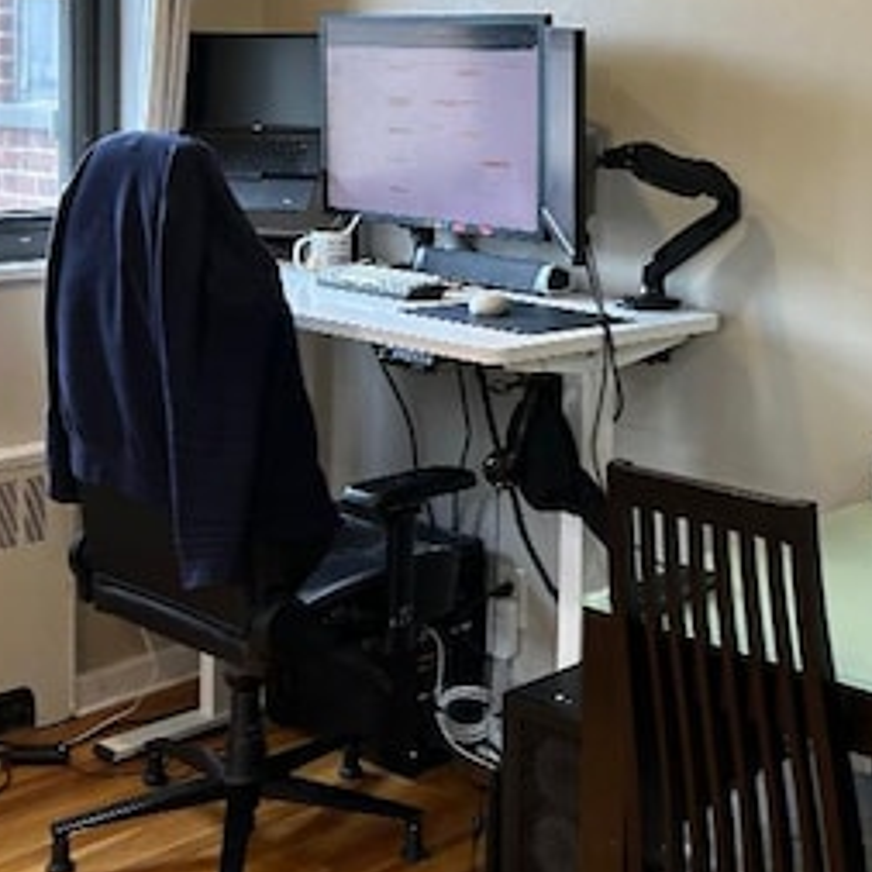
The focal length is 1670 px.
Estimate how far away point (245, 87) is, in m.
3.537
